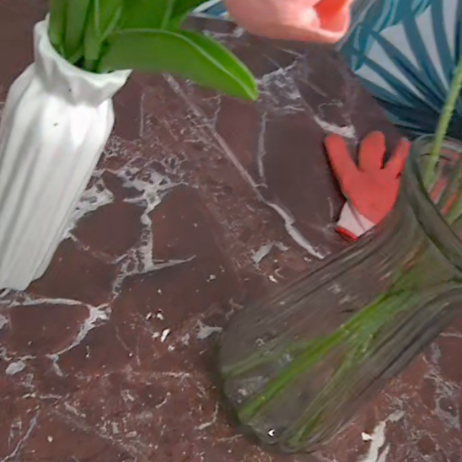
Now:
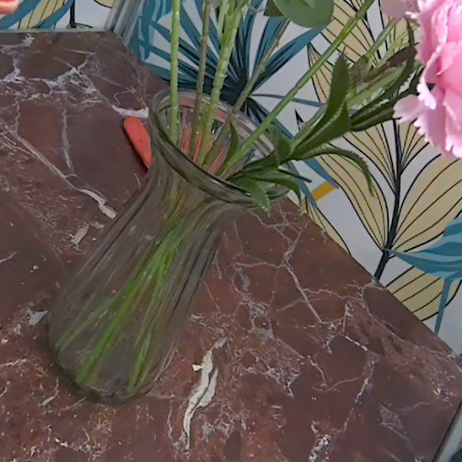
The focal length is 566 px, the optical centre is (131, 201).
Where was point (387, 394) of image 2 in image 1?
out of view
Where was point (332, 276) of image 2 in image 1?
out of view
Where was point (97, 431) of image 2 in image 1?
out of view
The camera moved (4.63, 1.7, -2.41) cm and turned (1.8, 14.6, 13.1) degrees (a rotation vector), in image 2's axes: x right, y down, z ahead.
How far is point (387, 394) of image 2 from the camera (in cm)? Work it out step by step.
Same point in image 1: out of view, so can't triangulate
Estimated depth ≈ 59.3 cm
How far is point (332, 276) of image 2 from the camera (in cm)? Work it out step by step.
Same point in image 1: out of view, so can't triangulate
Estimated depth ≈ 70.5 cm
